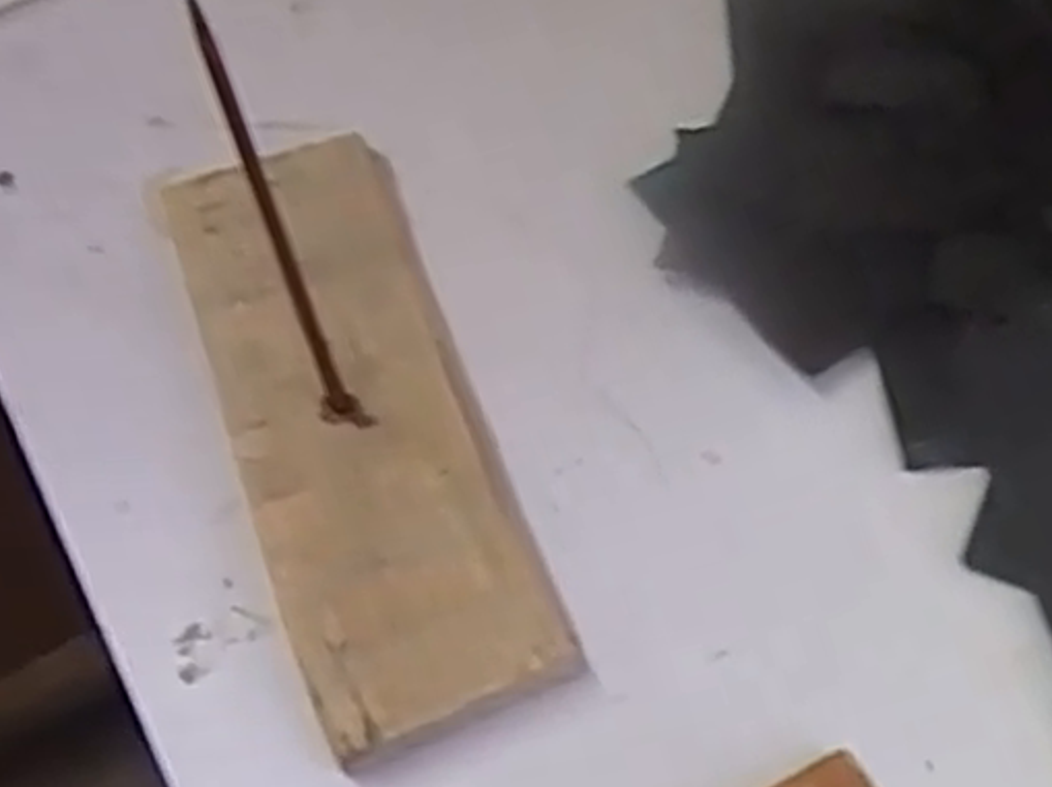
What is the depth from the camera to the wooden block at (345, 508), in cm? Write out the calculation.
Edges: (236, 164), (459, 720)
True size across the view ~ 21.6 cm
Size in pixels = sqrt((459 - 236)**2 + (720 - 164)**2) = 599 px
Focal length ~ 1510 px
Depth = focal length * true size / size in pixels = 1510 * 21.6 / 599 = 54.5 cm
